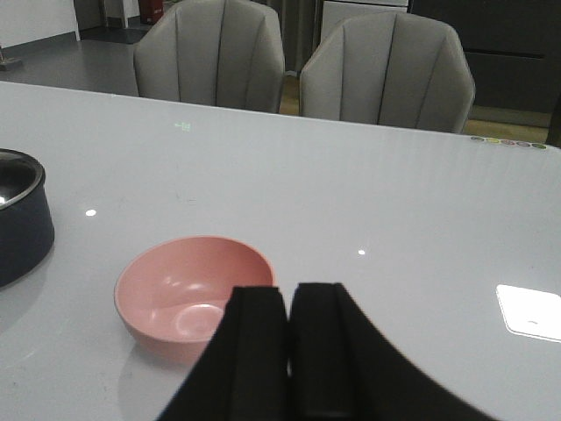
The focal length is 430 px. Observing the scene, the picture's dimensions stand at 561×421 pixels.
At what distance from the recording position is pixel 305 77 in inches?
48.36

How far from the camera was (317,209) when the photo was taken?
0.603 meters

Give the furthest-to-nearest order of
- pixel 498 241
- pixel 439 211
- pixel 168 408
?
pixel 439 211 > pixel 498 241 > pixel 168 408

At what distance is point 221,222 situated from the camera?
0.563 meters

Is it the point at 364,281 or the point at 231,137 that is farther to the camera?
the point at 231,137

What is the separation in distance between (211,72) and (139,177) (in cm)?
85.5

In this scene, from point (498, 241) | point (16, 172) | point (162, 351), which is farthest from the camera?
point (498, 241)

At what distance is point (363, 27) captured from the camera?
1248mm

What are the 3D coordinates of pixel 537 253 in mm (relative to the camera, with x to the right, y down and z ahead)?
(322, 65, 539)

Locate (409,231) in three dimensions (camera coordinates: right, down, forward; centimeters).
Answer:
(17.2, 4.1, 56.5)

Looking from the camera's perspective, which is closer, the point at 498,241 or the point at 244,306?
the point at 244,306

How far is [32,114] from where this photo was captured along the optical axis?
853 millimetres

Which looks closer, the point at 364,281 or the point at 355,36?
the point at 364,281

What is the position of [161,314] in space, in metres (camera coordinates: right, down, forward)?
(-0.106, 0.105, 0.398)

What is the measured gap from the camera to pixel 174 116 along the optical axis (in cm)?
88.6

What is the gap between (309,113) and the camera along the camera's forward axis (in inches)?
49.64

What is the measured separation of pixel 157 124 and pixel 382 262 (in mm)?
534

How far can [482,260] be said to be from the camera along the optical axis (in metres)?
0.521

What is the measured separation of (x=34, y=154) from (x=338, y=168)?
0.495 meters

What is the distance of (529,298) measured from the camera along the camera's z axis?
46.6 centimetres

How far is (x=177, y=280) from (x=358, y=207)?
0.967 feet

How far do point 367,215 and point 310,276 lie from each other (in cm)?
16.0

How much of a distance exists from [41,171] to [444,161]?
0.619 meters
